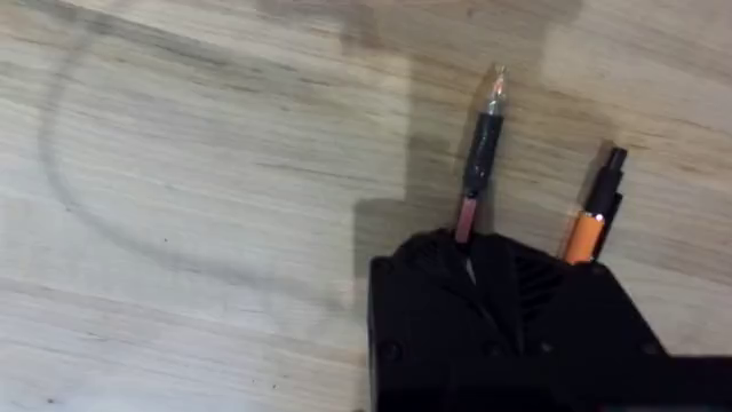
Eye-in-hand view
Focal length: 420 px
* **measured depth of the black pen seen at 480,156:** 19.7cm.
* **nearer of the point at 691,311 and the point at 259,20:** The point at 259,20.
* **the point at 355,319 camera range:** 22.4cm.
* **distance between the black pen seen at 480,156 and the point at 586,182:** 5.4cm.
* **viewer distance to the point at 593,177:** 20.0cm.
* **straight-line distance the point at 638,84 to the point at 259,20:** 16.9cm.
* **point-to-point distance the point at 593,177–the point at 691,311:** 10.3cm.
